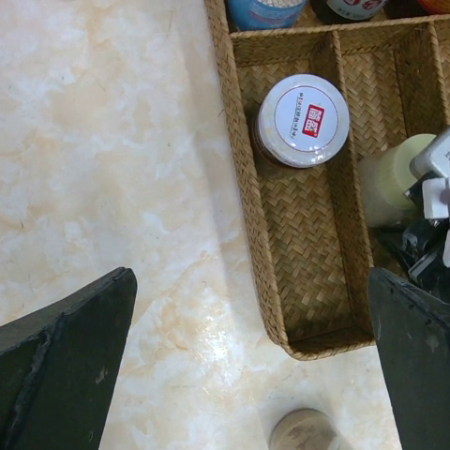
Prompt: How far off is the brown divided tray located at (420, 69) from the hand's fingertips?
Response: 29.5 cm

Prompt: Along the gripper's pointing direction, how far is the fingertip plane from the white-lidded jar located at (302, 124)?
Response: 14.4 cm

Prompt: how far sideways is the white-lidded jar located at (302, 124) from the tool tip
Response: right: 3.5 cm

